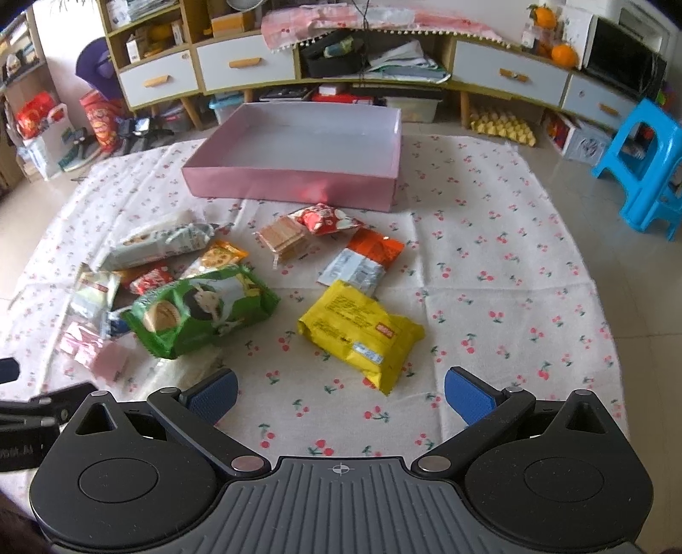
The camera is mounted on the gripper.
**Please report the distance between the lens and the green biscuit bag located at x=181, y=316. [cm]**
Its depth is about 20.7 cm.

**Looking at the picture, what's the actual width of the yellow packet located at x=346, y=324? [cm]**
Best guess: 5.2 cm.

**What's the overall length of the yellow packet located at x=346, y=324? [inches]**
It's 3.3 in long.

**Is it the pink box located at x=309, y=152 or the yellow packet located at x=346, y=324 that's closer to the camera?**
The yellow packet is nearer the lens.

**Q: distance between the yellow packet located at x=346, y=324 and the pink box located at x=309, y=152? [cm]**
Straight line: 28.6 cm.

